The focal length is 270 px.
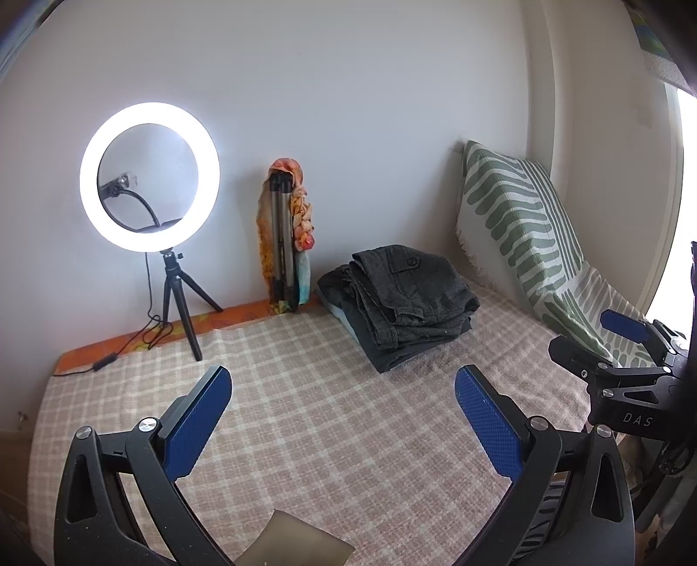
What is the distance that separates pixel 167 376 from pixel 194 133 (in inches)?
16.04

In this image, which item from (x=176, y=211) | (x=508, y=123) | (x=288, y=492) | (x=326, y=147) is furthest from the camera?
(x=508, y=123)

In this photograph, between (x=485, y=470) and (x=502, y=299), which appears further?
(x=502, y=299)

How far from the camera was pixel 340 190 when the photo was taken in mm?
601

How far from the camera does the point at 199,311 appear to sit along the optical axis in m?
0.568

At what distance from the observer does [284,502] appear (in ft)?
0.783

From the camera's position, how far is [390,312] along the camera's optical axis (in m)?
0.448

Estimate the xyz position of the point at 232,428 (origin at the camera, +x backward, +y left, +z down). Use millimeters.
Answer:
(-326, 161, 200)

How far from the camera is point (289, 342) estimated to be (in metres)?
0.500

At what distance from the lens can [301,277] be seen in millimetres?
535

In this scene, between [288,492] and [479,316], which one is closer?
[288,492]

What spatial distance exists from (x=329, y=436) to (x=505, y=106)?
3.844 feet

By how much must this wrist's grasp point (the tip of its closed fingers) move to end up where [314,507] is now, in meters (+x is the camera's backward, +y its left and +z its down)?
(-0.105, 0.035, 0.220)

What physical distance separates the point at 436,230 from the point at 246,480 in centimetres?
81.7

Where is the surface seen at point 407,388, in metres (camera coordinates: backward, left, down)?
(-0.406, -0.103, 0.160)

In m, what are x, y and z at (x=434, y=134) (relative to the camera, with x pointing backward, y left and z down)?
(-0.641, -0.256, -0.440)

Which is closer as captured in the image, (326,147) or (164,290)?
(164,290)

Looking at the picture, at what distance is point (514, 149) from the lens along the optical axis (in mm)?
837

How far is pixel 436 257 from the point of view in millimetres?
541

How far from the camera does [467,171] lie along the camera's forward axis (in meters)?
0.703

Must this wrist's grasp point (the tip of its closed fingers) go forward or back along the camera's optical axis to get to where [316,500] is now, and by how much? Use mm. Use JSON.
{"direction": "forward", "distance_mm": 115}

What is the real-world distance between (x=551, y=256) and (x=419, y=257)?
552mm

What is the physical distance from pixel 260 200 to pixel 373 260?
258mm

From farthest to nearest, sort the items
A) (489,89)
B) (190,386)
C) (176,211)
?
1. (489,89)
2. (176,211)
3. (190,386)

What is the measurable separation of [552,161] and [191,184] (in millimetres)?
1333

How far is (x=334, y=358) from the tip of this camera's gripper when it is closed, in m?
0.349

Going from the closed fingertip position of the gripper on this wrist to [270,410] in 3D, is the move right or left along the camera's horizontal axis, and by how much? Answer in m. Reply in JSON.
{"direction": "left", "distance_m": 0.109}
